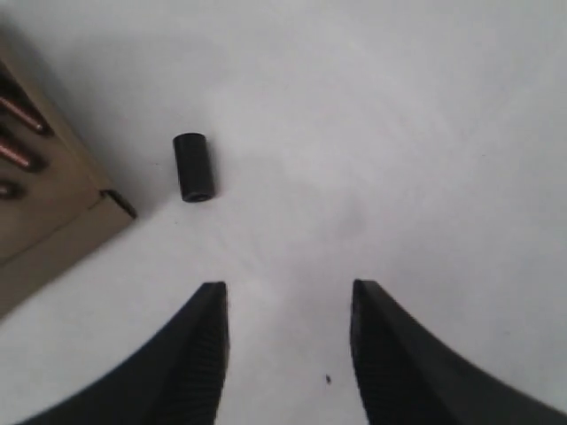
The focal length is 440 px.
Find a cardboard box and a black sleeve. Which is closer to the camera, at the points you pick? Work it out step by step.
Cardboard box: at (44, 240), depth ≈ 20.3 cm
Black sleeve: at (193, 167), depth ≈ 24.9 cm
Compare the depths: 20.3 < 24.9
Answer: cardboard box
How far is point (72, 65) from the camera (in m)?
0.27
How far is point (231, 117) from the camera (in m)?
0.28
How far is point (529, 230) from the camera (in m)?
0.28
